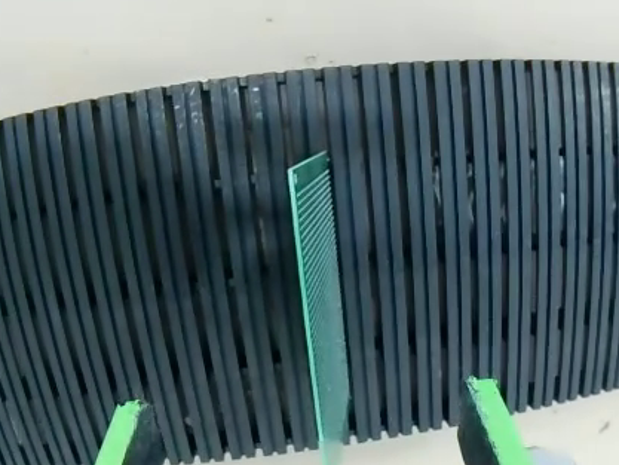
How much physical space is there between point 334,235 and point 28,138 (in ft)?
0.474

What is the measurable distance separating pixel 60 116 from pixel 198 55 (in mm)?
68

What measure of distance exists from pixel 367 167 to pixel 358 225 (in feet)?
0.084

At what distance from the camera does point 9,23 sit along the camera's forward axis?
0.224 m

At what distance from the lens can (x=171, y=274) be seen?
23.4 cm

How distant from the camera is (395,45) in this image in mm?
242

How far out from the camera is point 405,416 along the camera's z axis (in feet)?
0.840

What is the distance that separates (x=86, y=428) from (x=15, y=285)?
80mm

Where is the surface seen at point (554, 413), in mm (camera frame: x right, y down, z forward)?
(146, 107, 286)

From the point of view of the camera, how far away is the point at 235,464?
27.3 centimetres

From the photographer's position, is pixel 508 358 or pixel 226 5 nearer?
pixel 226 5

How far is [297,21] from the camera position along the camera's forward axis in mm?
237

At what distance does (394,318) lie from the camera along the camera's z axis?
24.7 cm

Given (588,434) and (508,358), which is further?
(588,434)

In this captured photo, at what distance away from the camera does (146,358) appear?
0.781 ft

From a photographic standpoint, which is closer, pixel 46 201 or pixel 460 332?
pixel 46 201

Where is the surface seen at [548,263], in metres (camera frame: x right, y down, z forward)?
(0.118, 0.015, 0.248)
